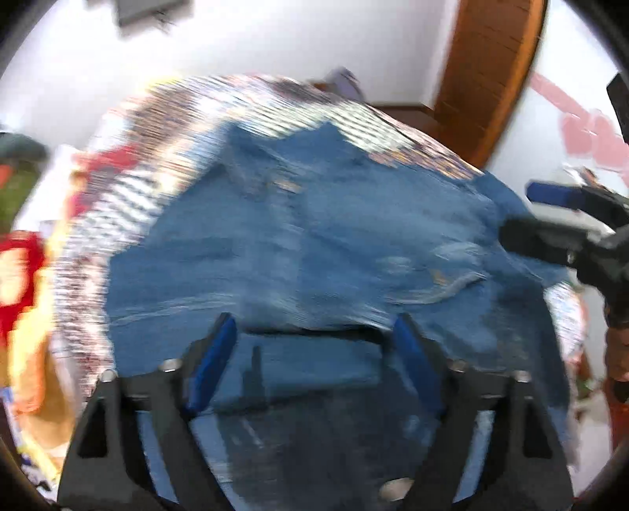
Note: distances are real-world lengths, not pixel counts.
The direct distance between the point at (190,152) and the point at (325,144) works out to 20.1 centimeters.
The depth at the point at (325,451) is 11.8 centimeters.
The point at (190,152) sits 30.6 centimeters from the camera.
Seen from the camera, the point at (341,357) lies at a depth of 17.1 centimeters.
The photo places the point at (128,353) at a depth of 16.6 centimeters.
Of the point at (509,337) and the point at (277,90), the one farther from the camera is the point at (277,90).
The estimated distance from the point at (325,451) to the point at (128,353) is 19.5 centimeters.
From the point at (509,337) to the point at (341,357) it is 17.0 centimeters.
